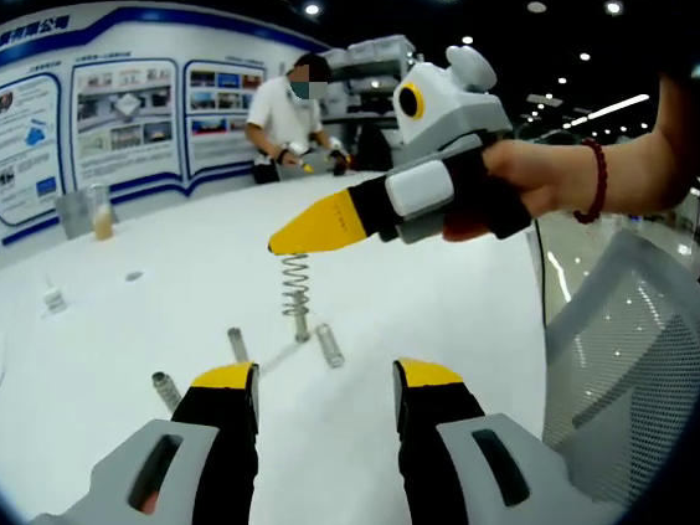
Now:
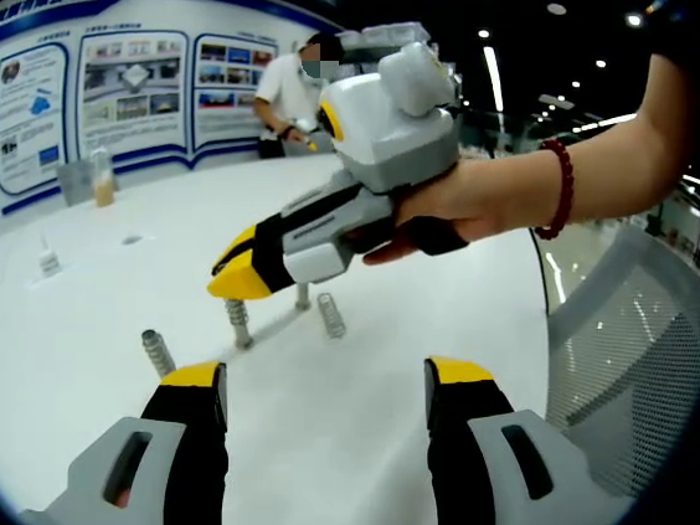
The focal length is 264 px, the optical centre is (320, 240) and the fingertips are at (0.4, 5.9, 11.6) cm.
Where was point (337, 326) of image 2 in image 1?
[336, 356]
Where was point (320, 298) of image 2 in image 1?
[319, 329]
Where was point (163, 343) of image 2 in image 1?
[172, 383]
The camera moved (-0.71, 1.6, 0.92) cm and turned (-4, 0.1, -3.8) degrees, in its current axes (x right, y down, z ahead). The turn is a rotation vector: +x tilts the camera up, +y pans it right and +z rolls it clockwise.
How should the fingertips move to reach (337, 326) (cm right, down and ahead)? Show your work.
In image 1: (336, 356)
Lens distortion: small
Without the rotation = (336, 356) rotated by (4, -0.1, 3.8) degrees = (328, 335)
Parallax in x = 328 - 337 = -9 px, too small to triangulate
Estimated depth ≈ 22.8 cm
Right of the camera ≈ 1.6 cm
Down from the camera ≈ 7.8 cm
From the fingertips = (right, down, depth) - fingertips = (1.6, 7.8, 22.8) - (0.4, 5.9, 11.6) = (1.2, 1.9, 11.2) cm
Would the fingertips close on that exact spot? no
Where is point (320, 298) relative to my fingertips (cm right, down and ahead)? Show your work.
In image 1: (319, 329)
Lens distortion: too large to triangulate
Estimated depth ≈ 26.4 cm
Right of the camera ≈ 0.1 cm
Down from the camera ≈ 6.0 cm
From the fingertips = (right, down, depth) - fingertips = (0.1, 6.0, 26.4) - (0.4, 5.9, 11.6) = (-0.3, 0.1, 14.8) cm
Would the fingertips close on that exact spot? no
